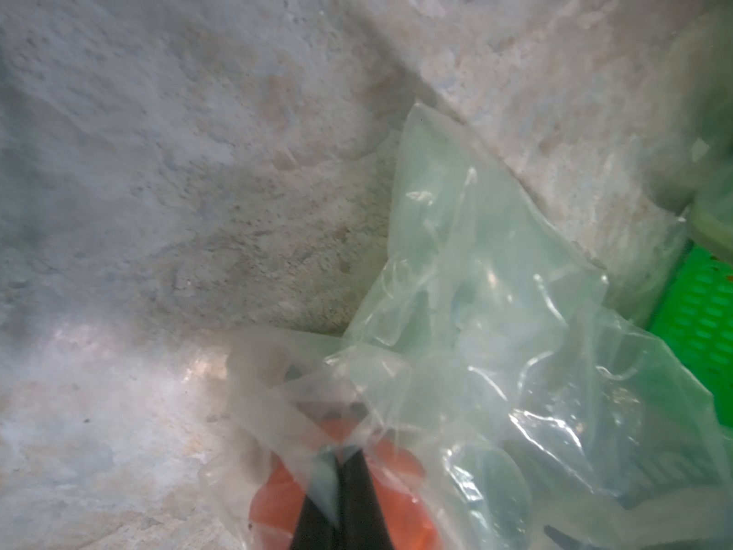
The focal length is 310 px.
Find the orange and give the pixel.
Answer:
(279,499)

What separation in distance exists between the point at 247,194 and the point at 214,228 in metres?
0.016

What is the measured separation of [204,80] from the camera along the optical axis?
3.70 inches

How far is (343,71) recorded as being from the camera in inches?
4.42

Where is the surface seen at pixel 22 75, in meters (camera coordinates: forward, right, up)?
(0.075, -0.093, 0.051)

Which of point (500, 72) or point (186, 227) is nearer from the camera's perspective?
point (186, 227)

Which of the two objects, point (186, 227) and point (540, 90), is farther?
point (540, 90)

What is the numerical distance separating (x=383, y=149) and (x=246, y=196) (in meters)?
0.057

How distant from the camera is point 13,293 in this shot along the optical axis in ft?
0.276

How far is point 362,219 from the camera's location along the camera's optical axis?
5.11 inches

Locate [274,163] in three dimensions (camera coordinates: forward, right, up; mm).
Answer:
(109, -34, 38)

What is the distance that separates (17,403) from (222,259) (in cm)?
8.0

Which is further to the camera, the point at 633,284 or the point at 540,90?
the point at 633,284

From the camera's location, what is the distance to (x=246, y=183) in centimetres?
10.7

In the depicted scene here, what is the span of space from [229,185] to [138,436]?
0.097 metres

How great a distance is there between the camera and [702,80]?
206mm

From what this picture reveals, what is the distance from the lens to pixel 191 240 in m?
0.103

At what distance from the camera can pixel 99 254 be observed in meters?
0.092
